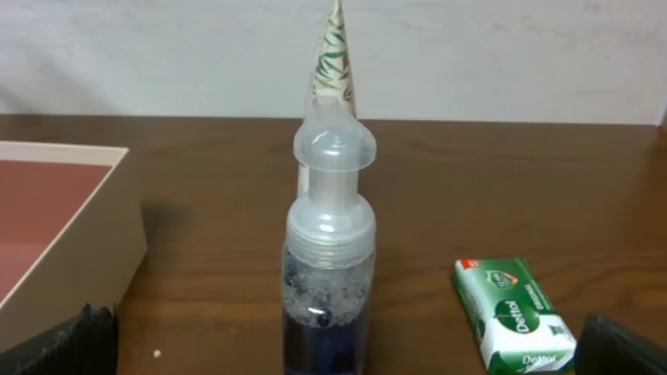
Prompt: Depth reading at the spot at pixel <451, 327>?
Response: 0.322 m

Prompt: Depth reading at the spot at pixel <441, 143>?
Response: 0.573 m

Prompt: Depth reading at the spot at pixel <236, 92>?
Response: 0.591 m

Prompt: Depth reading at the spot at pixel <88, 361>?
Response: 0.087 m

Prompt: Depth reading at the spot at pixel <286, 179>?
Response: 0.483 m

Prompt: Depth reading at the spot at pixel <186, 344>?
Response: 0.300 m

